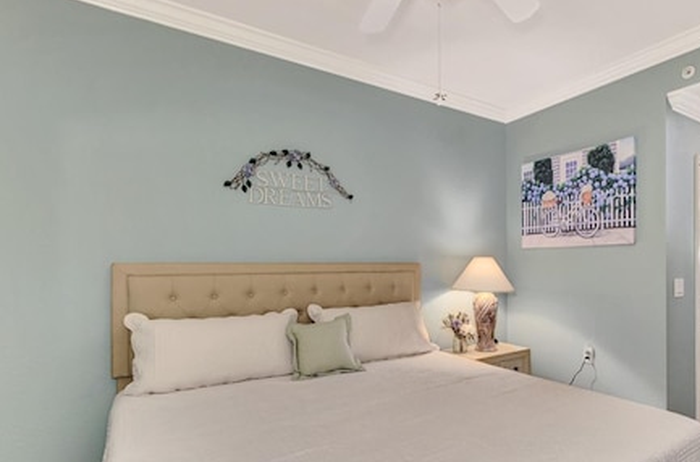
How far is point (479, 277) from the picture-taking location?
10.8ft

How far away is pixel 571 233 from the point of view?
326cm

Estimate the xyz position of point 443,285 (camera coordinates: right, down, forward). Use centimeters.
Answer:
(79, 46, 352)

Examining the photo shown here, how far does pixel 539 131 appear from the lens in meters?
3.62

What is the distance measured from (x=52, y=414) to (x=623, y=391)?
3.47 meters

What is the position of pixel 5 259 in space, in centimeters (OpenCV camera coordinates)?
(-159, 15, 230)

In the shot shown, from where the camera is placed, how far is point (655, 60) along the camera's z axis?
2.71 meters

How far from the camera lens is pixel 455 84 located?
3.43m

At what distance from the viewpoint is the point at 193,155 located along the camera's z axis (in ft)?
8.85

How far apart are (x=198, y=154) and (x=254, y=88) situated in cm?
56

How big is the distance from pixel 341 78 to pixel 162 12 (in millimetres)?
1098

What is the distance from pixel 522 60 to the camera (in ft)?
9.74

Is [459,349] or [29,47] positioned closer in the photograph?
[29,47]

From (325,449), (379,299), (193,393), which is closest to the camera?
(325,449)

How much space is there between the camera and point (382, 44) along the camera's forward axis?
2899 millimetres

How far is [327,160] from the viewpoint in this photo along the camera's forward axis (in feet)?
10.1

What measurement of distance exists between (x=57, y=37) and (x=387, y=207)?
2056mm

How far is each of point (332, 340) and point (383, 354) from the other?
1.41ft

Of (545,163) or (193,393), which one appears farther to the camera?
(545,163)

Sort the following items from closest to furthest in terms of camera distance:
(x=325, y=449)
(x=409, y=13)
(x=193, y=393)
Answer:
(x=325, y=449)
(x=193, y=393)
(x=409, y=13)

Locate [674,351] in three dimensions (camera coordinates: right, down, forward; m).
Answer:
(2.24, 0.83, 2.65)

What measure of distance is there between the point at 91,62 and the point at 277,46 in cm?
100
